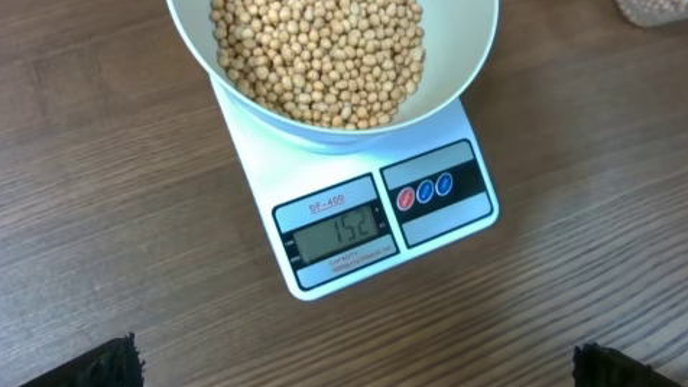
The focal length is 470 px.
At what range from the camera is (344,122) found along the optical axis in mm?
274

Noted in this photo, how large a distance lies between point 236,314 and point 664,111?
369 mm

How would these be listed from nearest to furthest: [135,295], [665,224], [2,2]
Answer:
[135,295]
[2,2]
[665,224]

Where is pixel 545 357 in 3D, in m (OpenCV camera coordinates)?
(0.142, 0.115, 0.319)

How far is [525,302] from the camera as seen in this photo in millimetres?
324

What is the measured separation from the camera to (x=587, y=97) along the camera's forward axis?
14.29 inches

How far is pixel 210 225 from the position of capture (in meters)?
0.302

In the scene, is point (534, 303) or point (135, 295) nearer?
point (135, 295)

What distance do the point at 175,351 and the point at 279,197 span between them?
0.367 ft

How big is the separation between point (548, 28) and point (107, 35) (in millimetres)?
324

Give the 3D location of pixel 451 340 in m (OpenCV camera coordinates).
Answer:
(0.073, 0.099, 0.311)

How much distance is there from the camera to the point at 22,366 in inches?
10.70

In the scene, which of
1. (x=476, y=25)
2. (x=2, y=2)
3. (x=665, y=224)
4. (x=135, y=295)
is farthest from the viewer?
(x=665, y=224)

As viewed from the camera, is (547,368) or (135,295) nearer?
(135,295)

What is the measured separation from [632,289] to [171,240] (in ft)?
1.081

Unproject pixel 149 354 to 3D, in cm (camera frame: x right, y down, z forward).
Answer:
(-11.5, 9.6, 28.3)

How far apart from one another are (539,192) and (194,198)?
243mm

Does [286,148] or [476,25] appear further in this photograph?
[286,148]

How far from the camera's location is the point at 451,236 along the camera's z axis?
12.21 inches

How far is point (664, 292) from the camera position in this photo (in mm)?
342

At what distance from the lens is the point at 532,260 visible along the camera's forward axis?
330 mm

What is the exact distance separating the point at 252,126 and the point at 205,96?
4.9cm

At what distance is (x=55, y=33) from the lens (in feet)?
1.017
